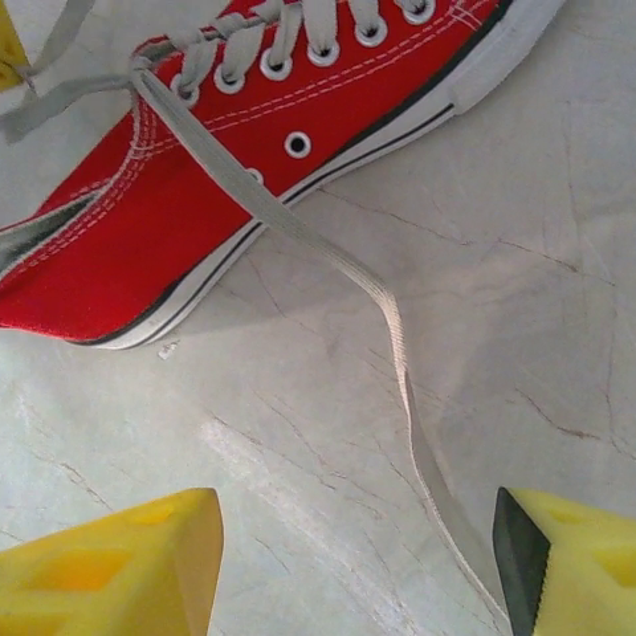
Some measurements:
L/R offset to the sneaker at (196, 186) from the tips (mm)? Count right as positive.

-51

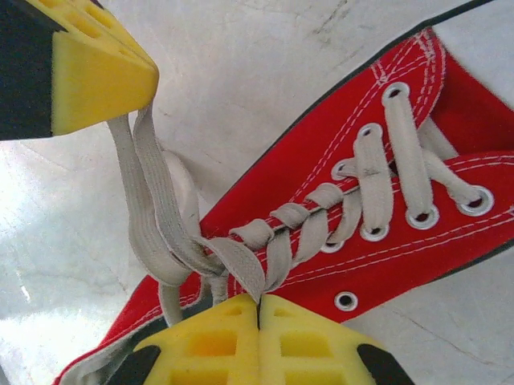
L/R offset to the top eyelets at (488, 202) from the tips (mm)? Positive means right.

+71

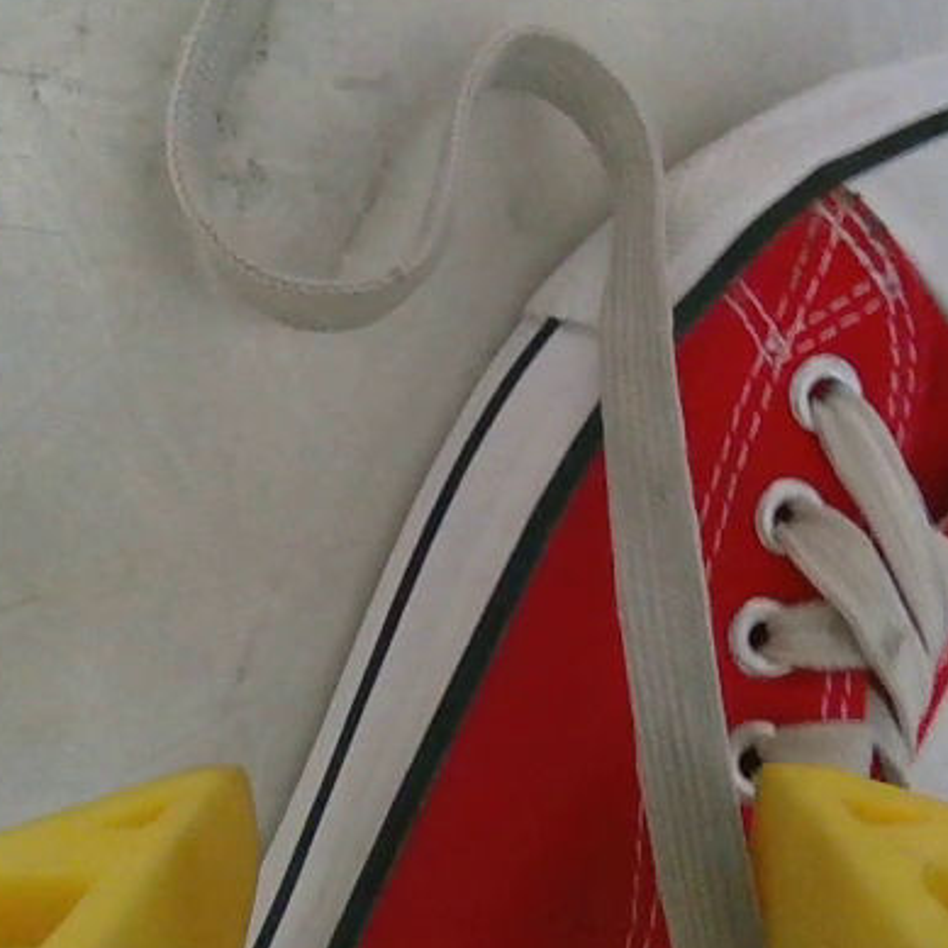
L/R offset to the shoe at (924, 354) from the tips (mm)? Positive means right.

+57

